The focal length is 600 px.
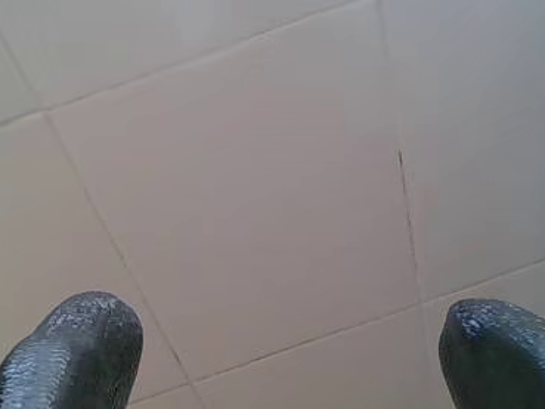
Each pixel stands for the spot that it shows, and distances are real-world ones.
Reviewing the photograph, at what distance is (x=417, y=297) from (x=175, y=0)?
295 millimetres

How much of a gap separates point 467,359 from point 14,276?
0.354m

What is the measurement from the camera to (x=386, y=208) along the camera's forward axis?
16.73 inches

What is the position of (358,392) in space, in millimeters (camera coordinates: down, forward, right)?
(169, 535, 77)

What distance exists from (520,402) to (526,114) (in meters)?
0.366

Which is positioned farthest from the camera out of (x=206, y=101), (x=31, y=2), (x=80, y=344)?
(x=206, y=101)

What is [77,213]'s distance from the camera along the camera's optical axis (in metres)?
0.371

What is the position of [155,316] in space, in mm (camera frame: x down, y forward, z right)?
(82, 433, -85)

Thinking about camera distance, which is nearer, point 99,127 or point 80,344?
point 80,344

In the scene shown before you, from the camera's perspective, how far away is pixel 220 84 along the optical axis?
1.135 ft

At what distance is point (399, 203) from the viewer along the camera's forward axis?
424 mm

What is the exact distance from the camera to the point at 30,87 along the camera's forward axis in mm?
322

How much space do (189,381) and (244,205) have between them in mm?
174

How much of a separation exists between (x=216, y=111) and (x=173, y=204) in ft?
0.223

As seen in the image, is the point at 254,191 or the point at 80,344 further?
the point at 254,191

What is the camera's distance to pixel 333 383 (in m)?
0.520

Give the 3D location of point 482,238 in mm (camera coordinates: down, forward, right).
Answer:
(26, 461, 159)

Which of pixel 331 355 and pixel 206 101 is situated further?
pixel 331 355

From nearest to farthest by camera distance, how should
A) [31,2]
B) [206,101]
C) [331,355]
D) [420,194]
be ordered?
[31,2]
[206,101]
[420,194]
[331,355]

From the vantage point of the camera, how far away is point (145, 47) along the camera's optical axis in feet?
1.066

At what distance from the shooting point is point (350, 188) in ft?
1.339

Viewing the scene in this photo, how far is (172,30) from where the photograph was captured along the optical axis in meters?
0.323
